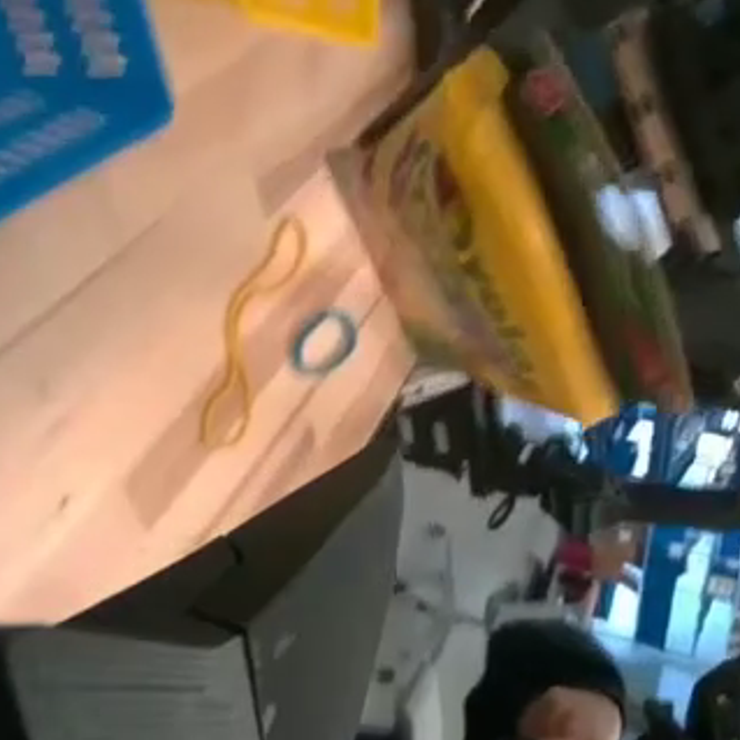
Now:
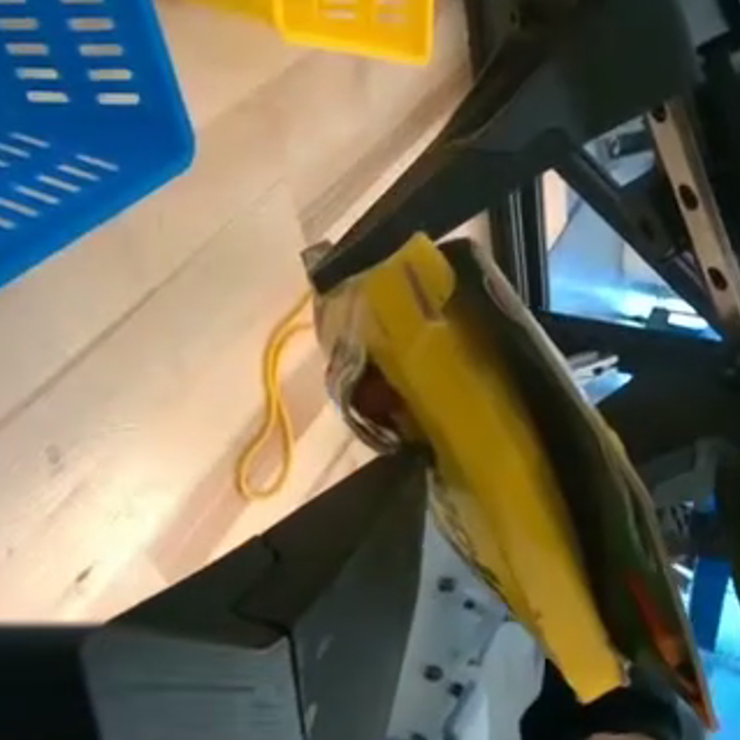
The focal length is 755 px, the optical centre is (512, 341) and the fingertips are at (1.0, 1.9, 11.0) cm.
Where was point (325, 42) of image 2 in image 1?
[283, 24]
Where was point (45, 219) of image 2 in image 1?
[52, 157]
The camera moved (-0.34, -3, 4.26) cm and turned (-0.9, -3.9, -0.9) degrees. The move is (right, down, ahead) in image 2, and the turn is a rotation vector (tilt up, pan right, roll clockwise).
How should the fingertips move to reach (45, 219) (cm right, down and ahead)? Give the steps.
Same point in image 1: (52, 157)
Lens distortion: small
Corrected for the turn = (52, 157) rotated by (0.9, 3.9, 0.9) degrees = (121, 145)
Disparity in x = 121 - 45 = 76 px
Pixels from centre = 121 - 512 = -391 px
Depth = (focal length * move right - pixels from centre * move ahead) / disparity = (755 * (-0.34) - (-391) * 4.26) / 76 = (-256.7 - (-1665.66)) / 76 = 1408.96 / 76 = 18.5 cm
Right of the camera ~ -11.6 cm
Down from the camera ~ -3.0 cm
Offset = (right, down, depth) - fingertips = (-11.6, -3.0, 18.5) - (1.0, 1.9, 11.0) = (-12.6, -4.9, 7.5) cm
Would closing now pinch that exact spot? no
